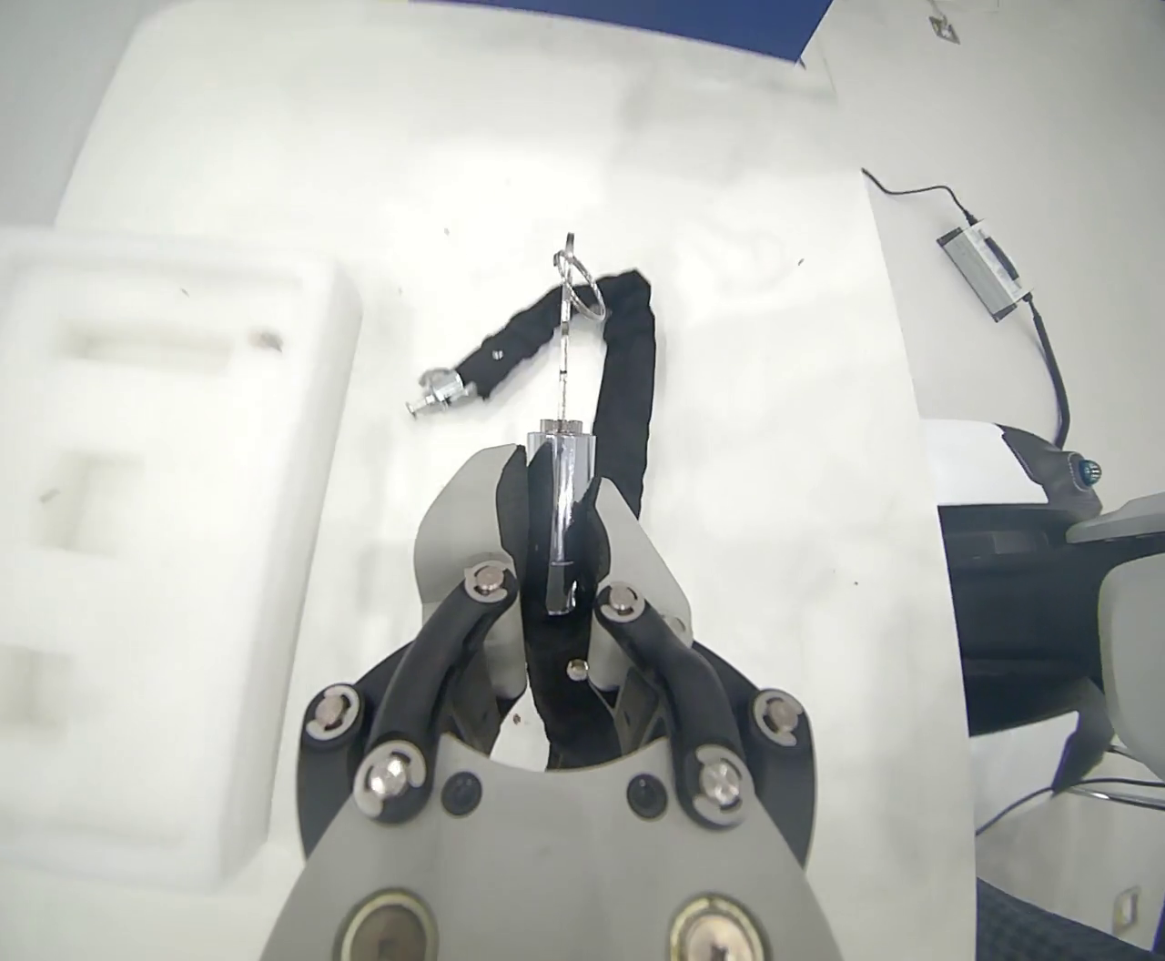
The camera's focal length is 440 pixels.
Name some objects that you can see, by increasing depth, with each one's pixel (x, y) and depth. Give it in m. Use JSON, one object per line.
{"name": "white foam block", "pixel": [170, 410], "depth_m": 0.207}
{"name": "silver power adapter", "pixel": [993, 278], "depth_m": 1.128}

